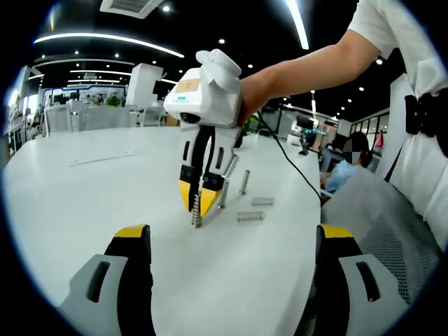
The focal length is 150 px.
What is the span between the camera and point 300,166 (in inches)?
29.82

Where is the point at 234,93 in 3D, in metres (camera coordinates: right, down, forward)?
(0.005, -0.069, 0.136)

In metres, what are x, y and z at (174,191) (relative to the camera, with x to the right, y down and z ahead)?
(-0.118, 0.060, 0.299)

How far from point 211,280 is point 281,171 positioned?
53.4 cm

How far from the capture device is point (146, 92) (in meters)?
4.593

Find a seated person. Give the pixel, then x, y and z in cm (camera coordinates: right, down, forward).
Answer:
[346,172], at (86.6, 6.1, 83.9)

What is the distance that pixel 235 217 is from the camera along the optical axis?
263 mm

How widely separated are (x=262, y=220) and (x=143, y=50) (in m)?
5.819

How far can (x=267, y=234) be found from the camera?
228 mm

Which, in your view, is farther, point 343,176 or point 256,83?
point 343,176

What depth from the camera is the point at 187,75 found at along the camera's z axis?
11.8 centimetres

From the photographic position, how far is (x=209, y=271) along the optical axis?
14.5 cm

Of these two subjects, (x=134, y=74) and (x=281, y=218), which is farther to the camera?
(x=134, y=74)

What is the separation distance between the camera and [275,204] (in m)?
0.334

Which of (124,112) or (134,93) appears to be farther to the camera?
(134,93)

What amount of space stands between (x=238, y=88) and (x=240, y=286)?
0.715 feet

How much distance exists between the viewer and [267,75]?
182 millimetres

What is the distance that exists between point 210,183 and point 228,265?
11.2 cm
